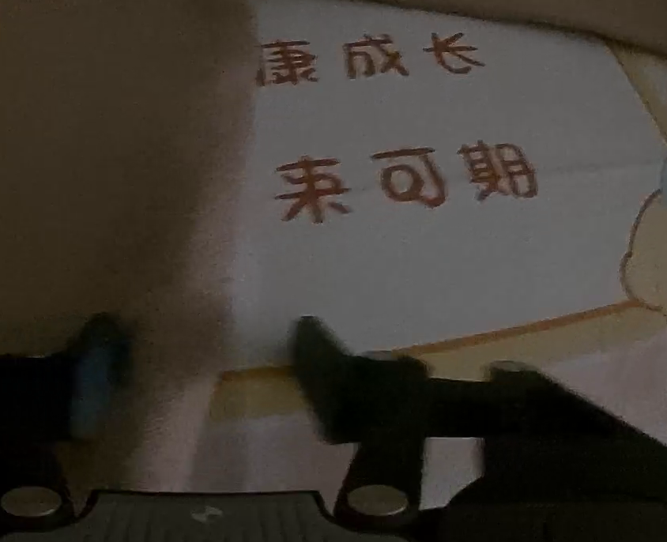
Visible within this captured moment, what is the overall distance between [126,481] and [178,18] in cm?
17.6

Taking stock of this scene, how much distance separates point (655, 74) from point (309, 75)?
17.8 cm

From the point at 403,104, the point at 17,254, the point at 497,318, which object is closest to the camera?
the point at 17,254

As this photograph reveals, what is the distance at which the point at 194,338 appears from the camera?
6.13 inches

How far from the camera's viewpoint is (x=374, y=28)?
0.787 ft

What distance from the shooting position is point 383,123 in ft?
0.701

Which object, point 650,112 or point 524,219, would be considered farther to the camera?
point 650,112

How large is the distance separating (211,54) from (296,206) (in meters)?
0.068

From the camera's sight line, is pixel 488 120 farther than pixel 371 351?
Yes

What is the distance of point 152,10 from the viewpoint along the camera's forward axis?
216 mm

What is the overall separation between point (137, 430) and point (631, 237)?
0.592 feet

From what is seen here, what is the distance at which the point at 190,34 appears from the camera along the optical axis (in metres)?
0.209

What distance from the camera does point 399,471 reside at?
7.0 centimetres

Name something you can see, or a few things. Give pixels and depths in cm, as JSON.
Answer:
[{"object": "sweater", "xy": [1, 216], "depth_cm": 16.6}]

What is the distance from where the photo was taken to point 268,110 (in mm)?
211

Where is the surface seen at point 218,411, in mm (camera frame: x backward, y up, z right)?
(-158, -39, -30)

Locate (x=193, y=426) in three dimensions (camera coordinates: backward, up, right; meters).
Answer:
(-0.149, -0.041, -0.035)

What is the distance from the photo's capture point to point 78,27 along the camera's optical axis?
0.209m
